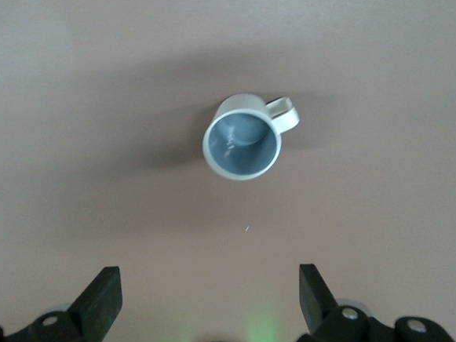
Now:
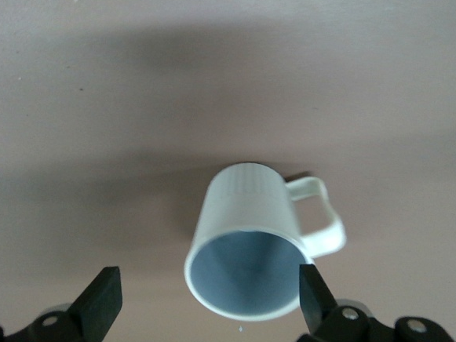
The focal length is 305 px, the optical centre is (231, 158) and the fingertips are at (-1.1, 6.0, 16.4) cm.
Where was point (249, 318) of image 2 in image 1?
[249, 176]
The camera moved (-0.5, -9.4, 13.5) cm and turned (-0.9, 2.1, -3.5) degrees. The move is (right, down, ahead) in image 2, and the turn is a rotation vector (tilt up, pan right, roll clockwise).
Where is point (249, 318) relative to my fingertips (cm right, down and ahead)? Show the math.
Match in image 1: (249, 176)
Lens distortion: small
Corrected for the turn = (249, 176) rotated by (0.9, -2.1, 3.5) degrees = (237, 172)
Disparity in y = 172 - 318 = -146 px
Pixels from centre = 172 - 158 = 14 px
Depth = (focal length * move down - pixels from centre * move ahead) / disparity = (305 * (-9.4) - 14 * 13.5) / (-146) = (-2867 - 189) / (-146) = -3056 / (-146) = 20.9 cm
Right of the camera = (x - centre x) * depth / focal length = (249 - 231) * 20.9 / 305 = 1.2 cm
Down from the camera = (y - centre y) * depth / focal length = (318 - 158) * 20.9 / 305 = 11.0 cm
Offset = (right, down, depth) - fingertips = (1.2, 11.0, 20.9) - (-1.1, 6.0, 16.4) = (2.3, 5.0, 4.5) cm
Would closing now pinch that exact spot? no
